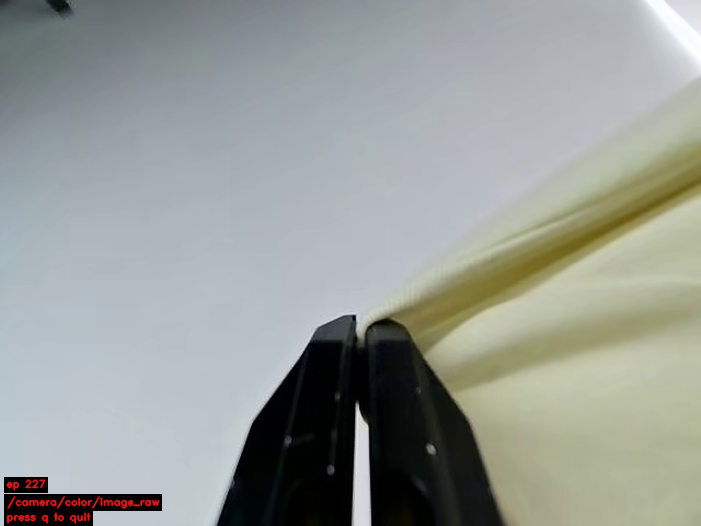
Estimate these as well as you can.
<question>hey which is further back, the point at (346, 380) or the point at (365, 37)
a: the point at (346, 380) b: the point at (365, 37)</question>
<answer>b</answer>
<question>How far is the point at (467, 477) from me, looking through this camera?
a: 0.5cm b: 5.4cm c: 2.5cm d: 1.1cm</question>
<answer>b</answer>
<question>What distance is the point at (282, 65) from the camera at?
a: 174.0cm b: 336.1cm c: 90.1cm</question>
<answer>c</answer>
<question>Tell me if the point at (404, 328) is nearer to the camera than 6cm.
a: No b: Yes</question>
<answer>a</answer>
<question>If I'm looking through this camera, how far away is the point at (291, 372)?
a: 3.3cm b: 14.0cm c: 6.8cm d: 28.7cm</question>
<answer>c</answer>
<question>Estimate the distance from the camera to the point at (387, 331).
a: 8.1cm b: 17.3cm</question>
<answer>a</answer>
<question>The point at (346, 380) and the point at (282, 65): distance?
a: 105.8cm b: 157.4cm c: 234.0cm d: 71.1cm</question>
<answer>a</answer>
